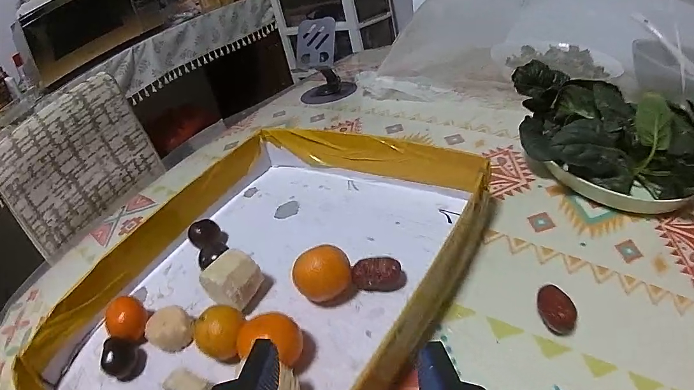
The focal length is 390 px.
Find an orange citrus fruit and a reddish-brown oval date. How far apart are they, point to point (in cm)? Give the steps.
Orange citrus fruit: at (321, 273), depth ≈ 22.3 cm
Reddish-brown oval date: at (371, 273), depth ≈ 23.1 cm
Gap in the image plane ≈ 2.9 cm
Depth gap = 23.1 − 22.3 = 0.8 cm
Distance = √(gap in the image plane² + depth gap²) = √(2.9² + 0.8²) = 3.0 cm
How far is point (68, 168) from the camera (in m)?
0.747
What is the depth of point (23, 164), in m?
0.656
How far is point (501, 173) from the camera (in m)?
0.312
